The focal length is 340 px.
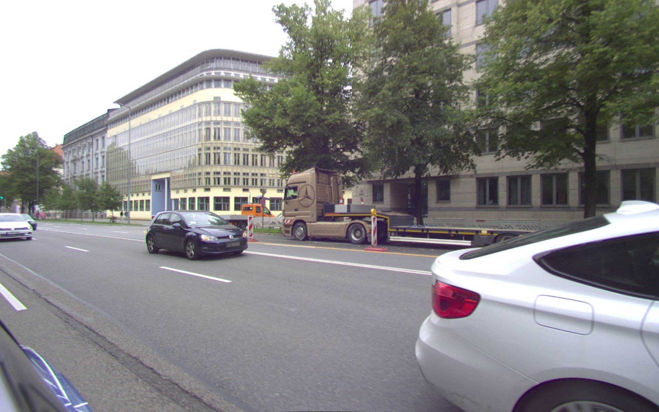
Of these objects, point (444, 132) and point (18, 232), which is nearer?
point (444, 132)

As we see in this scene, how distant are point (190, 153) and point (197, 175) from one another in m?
3.59

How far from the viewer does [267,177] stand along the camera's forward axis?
4958 centimetres

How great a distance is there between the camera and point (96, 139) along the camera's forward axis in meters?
78.0

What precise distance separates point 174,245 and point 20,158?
9023cm

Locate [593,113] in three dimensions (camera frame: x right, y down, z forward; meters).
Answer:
(11.05, -3.66, 14.03)

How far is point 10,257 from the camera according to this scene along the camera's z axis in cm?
1247

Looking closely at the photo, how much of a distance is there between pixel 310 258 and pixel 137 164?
61693mm

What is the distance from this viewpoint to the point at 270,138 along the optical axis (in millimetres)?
23403

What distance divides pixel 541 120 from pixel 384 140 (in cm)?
719

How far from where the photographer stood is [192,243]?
10.5 meters

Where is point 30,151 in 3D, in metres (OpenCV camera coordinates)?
(-66.26, -11.67, 77.25)

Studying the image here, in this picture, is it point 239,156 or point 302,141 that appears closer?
point 302,141

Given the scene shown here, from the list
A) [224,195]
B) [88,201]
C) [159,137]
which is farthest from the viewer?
[159,137]

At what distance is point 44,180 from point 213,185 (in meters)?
56.9

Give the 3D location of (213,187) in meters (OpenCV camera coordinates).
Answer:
(-15.47, -2.28, 47.79)

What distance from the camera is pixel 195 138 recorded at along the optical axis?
49.3m

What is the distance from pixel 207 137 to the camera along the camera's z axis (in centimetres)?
5310

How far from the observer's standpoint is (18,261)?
11049 mm

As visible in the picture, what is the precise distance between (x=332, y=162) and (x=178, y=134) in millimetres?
40168

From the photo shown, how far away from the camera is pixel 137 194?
62468 millimetres

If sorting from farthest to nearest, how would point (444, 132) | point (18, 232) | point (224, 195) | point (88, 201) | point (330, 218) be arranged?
point (88, 201) > point (224, 195) > point (18, 232) > point (330, 218) > point (444, 132)

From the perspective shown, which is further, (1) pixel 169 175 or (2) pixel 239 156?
(1) pixel 169 175
